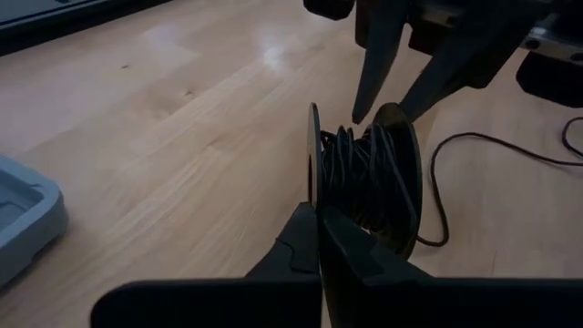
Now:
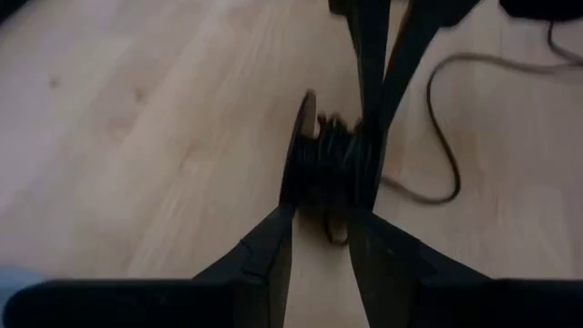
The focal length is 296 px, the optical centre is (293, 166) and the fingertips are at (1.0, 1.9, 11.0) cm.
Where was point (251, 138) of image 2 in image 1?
[273, 144]
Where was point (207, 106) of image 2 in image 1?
[244, 111]
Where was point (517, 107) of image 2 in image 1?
[524, 185]
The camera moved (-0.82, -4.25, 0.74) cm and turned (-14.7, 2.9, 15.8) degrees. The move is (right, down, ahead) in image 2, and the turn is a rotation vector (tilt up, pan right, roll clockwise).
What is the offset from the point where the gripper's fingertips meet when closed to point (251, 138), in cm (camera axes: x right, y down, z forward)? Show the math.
Same point in image 1: (273, 144)
Lens distortion: small
Corrected for the turn = (273, 144) rotated by (14.7, -2.9, -15.8) degrees = (240, 74)
Shift in y = 74 - 138 = -64 px
Pixels from centre = 74 - 166 = -92 px
Depth = (focal length * move down - pixels from centre * move ahead) / shift = (296 * (-4.25) - (-92) * 0.74) / (-64) = (-1258 - (-68.08)) / (-64) = -1189.92 / (-64) = 18.6 cm
Right of the camera = (x - centre x) * depth / focal length = (251 - 293) * 18.6 / 296 = -2.6 cm
Down from the camera = (y - centre y) * depth / focal length = (138 - 166) * 18.6 / 296 = -1.8 cm
Offset = (right, down, depth) - fingertips = (-2.6, -1.8, 18.6) - (1.0, 1.9, 11.0) = (-3.6, -3.7, 7.6) cm
If I closed now, would that point be between the fingertips? no
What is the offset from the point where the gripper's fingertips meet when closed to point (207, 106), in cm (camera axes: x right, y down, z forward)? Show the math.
Same point in image 1: (244, 111)
Lens distortion: small
Corrected for the turn = (244, 111) rotated by (14.7, -2.9, -15.8) degrees = (199, 46)
Shift in y = 46 - 106 = -60 px
Pixels from centre = 46 - 166 = -120 px
Depth = (focal length * move down - pixels from centre * move ahead) / shift = (296 * (-4.25) - (-120) * 0.74) / (-60) = (-1258 - (-88.8)) / (-60) = -1169.2 / (-60) = 19.5 cm
Right of the camera = (x - centre x) * depth / focal length = (207 - 293) * 19.5 / 296 = -5.7 cm
Down from the camera = (y - centre y) * depth / focal length = (106 - 166) * 19.5 / 296 = -4.0 cm
Offset = (right, down, depth) - fingertips = (-5.7, -4.0, 19.5) - (1.0, 1.9, 11.0) = (-6.7, -5.9, 8.5) cm
If I closed now, would that point be between the fingertips? no
